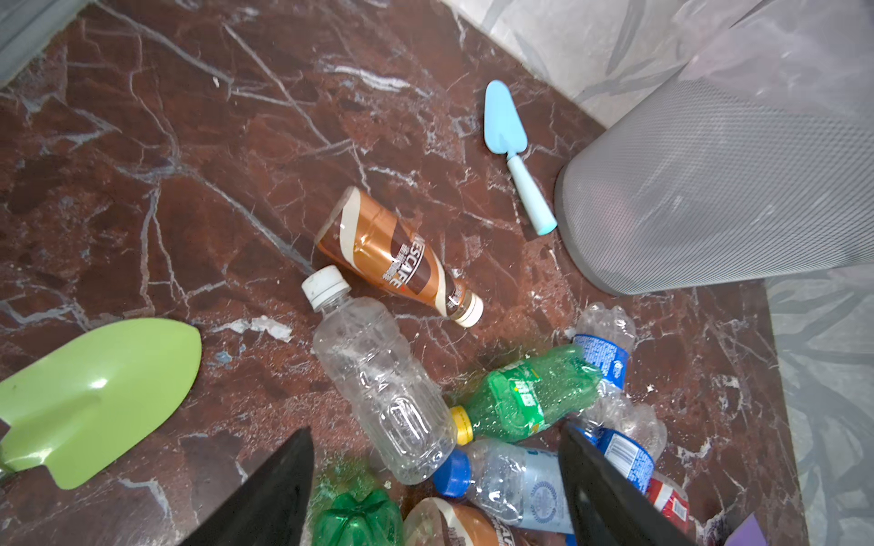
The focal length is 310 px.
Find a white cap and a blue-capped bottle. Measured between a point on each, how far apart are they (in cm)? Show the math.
White cap: pixel (326, 283), depth ≈ 23.5 cm
Blue-capped bottle: pixel (505, 476), depth ≈ 25.1 cm
Difference in the image plane ≈ 20.5 cm
Depth difference = 25.1 − 23.5 = 1.6 cm
Total distance = √(difference in the image plane² + depth difference²) = √(20.5² + 1.6²) = 20.6 cm
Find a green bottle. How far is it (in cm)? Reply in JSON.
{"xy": [529, 393], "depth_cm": 27.7}
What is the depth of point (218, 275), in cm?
24.3
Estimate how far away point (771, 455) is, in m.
0.523
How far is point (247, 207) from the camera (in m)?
0.264
